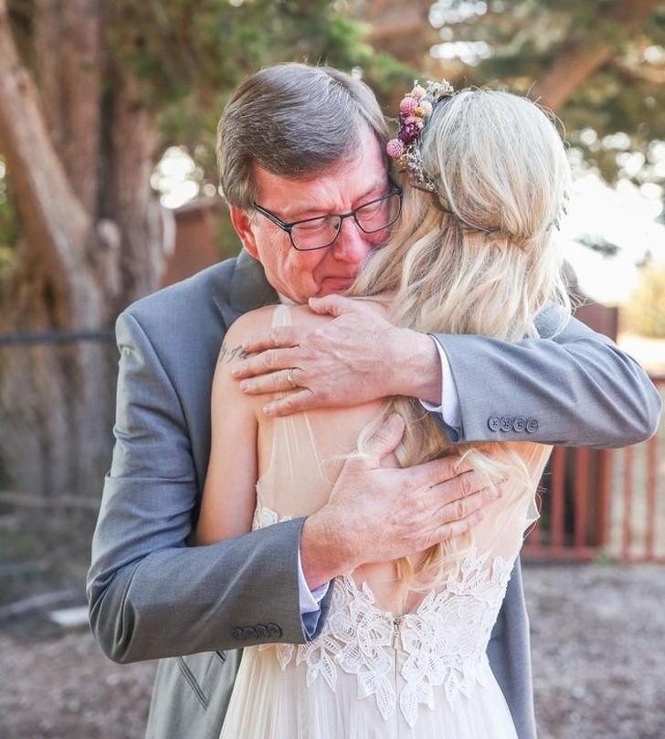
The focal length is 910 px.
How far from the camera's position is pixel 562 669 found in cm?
538

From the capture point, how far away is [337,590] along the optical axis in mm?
1668

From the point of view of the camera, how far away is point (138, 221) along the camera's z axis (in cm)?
808

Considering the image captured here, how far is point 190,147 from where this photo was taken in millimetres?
7078

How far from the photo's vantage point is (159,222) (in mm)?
8320

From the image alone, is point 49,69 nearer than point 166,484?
No

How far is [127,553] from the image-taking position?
174cm

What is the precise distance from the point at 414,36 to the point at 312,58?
11.2 ft

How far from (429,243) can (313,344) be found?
0.27 metres

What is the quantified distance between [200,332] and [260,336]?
281 millimetres

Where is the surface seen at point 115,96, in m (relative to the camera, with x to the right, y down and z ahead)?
(-1.91, -2.40, 7.98)

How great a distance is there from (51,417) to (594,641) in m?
4.77

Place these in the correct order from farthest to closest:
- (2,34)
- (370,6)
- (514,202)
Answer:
1. (370,6)
2. (2,34)
3. (514,202)

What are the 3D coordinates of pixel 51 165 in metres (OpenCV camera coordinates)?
(-2.20, -1.60, 7.12)

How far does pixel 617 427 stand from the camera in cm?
172

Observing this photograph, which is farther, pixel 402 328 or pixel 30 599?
pixel 30 599

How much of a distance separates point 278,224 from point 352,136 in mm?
225

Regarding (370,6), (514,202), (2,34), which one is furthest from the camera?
(370,6)

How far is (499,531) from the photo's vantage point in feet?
5.66

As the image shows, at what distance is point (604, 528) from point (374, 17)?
4776 mm

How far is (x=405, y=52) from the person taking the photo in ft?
27.5

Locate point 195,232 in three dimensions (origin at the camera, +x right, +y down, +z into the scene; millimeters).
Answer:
(-1799, -1805, 11969)

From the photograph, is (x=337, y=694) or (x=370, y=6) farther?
(x=370, y=6)
